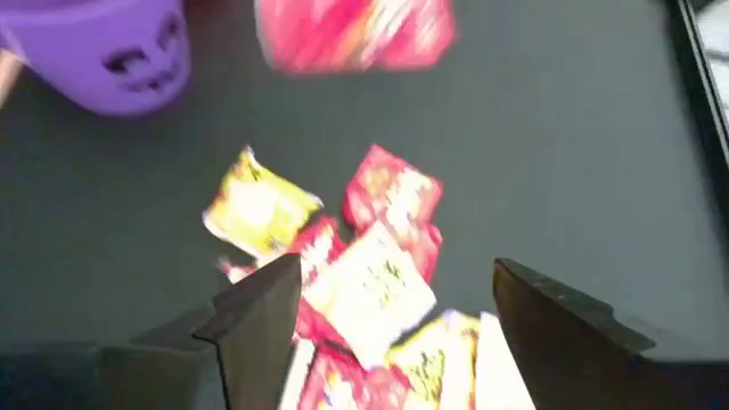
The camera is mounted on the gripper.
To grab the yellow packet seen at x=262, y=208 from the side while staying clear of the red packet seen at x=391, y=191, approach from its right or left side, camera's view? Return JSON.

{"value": "left"}

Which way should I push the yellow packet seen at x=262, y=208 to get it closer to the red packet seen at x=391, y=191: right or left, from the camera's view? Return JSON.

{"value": "right"}

